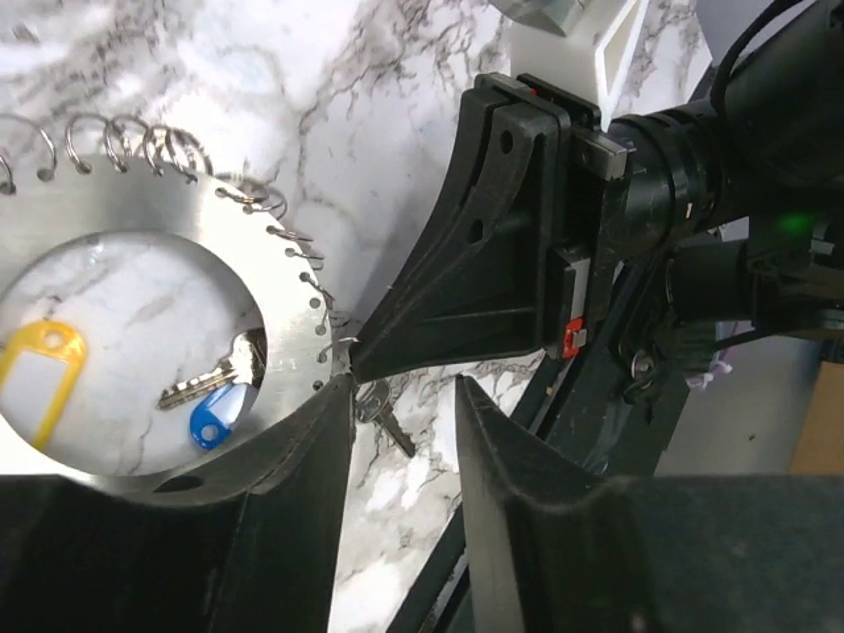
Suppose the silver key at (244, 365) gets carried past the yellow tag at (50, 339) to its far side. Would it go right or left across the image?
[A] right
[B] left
[B]

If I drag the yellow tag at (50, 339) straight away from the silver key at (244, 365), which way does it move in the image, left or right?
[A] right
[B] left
[B]

